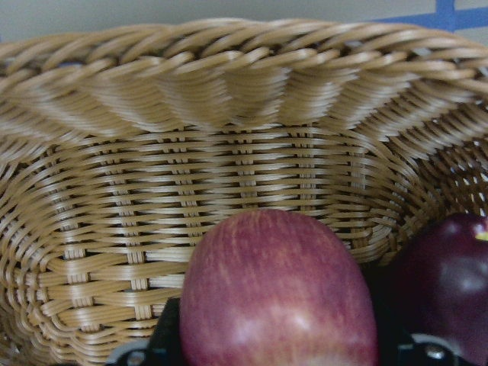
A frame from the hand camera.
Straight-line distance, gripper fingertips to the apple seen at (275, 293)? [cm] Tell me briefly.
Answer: approx 4.5 cm
